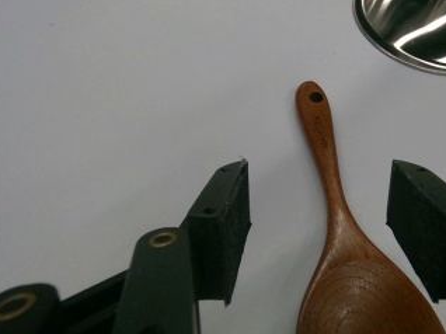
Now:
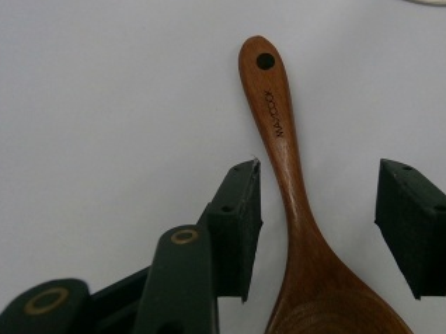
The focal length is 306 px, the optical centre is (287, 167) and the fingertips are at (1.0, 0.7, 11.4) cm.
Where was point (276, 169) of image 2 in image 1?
[321, 169]
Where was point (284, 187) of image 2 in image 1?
[327, 182]
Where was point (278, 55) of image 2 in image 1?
[324, 95]
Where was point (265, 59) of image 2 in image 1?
[316, 96]
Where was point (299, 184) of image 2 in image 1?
[338, 181]
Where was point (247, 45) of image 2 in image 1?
[303, 86]
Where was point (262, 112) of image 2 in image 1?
[312, 130]
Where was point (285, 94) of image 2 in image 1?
[329, 120]
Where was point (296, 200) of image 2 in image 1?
[338, 192]
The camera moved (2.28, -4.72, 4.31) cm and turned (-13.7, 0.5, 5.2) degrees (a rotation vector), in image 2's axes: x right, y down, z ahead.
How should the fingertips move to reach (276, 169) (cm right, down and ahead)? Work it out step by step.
Same point in image 1: (321, 169)
Lens distortion: small
Without the rotation = (321, 169) rotated by (13.7, -0.5, -5.2) degrees = (316, 92)
Parallax in y = 92 - 169 = -77 px
Pixels from centre = 92 - 167 = -75 px
Depth = (focal length × move down - pixels from centre × move ahead) / parallax = (306 × (-4.72) - (-75) × 4.31) / (-77) = (-1444.32 - (-323.25)) / (-77) = -1121.07 / (-77) = 14.6 cm
Right of the camera = (x - centre x) × depth / focal length = (276 - 287) × 14.6 / 306 = -0.5 cm
Down from the camera = (y - centre y) × depth / focal length = (169 - 167) × 14.6 / 306 = 0.1 cm
Offset = (right, down, depth) - fingertips = (-0.5, 0.1, 14.6) - (1.0, 0.7, 11.4) = (-1.5, -0.6, 3.2) cm
Between the fingers? no
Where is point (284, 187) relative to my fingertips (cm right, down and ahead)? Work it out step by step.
Same point in image 1: (327, 182)
Lens distortion: small
Without the rotation = (327, 182) rotated by (13.7, -0.5, -5.2) degrees = (323, 105)
Parallax in y = 105 - 187 = -82 px
Pixels from centre = 105 - 167 = -62 px
Depth = (focal length × move down - pixels from centre × move ahead) / parallax = (306 × (-4.72) - (-62) × 4.31) / (-82) = (-1444.32 - (-267.22)) / (-82) = -1177.1 / (-82) = 14.4 cm
Right of the camera = (x - centre x) × depth / focal length = (284 - 287) × 14.4 / 306 = -0.1 cm
Down from the camera = (y - centre y) × depth / focal length = (187 - 167) × 14.4 / 306 = 0.9 cm
Offset = (right, down, depth) - fingertips = (-0.1, 0.9, 14.4) - (1.0, 0.7, 11.4) = (-1.1, 0.2, 3.0) cm
Between the fingers? no
